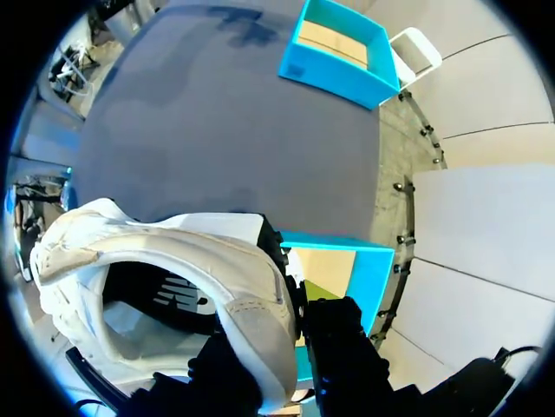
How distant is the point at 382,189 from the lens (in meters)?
1.434

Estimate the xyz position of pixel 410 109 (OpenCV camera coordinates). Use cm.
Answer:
(141.9, -122.9, 153.0)

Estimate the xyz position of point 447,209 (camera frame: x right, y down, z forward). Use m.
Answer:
(1.274, -0.033, 1.071)

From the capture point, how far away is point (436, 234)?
119.3cm

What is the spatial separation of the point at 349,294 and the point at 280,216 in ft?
0.962

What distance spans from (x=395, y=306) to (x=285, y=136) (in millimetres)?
2023

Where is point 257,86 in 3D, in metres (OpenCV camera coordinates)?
(-0.084, -0.328, 0.382)

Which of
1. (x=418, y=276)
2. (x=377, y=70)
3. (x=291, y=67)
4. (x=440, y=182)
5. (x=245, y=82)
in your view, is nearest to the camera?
(x=291, y=67)

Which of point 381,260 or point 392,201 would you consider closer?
point 381,260

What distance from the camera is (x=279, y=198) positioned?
0.420 meters

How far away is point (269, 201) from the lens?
1.358 feet

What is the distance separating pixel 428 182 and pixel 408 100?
1121mm

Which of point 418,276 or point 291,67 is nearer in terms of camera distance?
point 291,67

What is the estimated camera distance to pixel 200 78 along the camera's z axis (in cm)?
34.1

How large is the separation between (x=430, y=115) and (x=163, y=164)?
2.430 metres

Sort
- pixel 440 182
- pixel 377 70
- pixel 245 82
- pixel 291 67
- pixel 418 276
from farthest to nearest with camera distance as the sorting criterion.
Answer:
pixel 418 276 > pixel 440 182 > pixel 377 70 > pixel 245 82 > pixel 291 67

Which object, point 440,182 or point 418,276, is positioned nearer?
point 440,182

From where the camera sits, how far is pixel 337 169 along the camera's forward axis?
17.87 inches

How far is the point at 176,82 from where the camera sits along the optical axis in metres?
0.323

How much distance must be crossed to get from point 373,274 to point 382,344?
1982 millimetres

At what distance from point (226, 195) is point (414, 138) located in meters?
2.057

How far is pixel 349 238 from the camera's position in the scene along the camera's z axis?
18.57 inches

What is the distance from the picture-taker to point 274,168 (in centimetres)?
41.2
